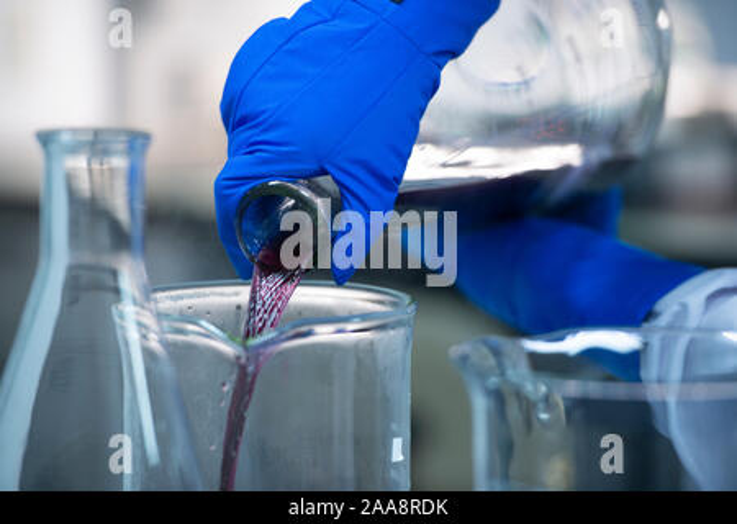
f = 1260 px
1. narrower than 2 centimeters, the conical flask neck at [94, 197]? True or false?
false
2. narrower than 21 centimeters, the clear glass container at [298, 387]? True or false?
true
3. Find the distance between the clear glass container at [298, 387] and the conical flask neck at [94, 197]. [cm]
10.5 centimeters
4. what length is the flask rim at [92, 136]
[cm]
3.9 centimeters
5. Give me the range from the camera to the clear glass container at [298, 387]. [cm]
47.6 centimeters
